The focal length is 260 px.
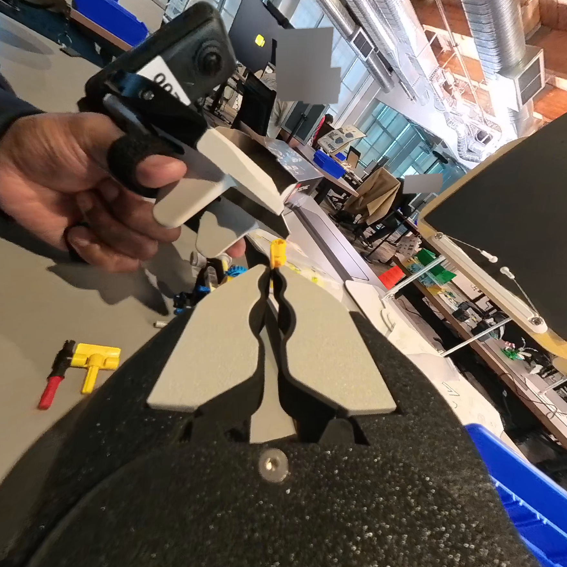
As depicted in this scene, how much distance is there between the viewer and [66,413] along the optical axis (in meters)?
0.135

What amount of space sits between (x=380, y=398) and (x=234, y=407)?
38 millimetres

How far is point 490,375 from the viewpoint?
1.383 metres

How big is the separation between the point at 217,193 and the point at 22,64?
18.84 inches

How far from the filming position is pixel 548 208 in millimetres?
426

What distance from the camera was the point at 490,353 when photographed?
141.7 cm

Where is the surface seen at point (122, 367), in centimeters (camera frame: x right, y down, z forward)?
(-4.5, 2.4, 7.0)

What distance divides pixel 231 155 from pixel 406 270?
171.3 centimetres

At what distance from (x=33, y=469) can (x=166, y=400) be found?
116 millimetres

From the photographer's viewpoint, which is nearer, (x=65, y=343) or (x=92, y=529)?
(x=92, y=529)

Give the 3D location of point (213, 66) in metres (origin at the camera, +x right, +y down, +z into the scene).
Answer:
(-0.054, -0.167, 0.199)

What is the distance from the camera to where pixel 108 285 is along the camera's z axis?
20.3cm

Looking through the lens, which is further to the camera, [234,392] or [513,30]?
[513,30]

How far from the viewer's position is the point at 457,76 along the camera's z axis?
5116 mm

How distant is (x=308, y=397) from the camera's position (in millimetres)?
68

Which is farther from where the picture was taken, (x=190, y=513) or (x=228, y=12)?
(x=228, y=12)

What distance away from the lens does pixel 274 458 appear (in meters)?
0.052

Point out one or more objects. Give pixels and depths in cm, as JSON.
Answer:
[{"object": "grey table", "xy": [7, 297], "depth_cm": 15.5}]
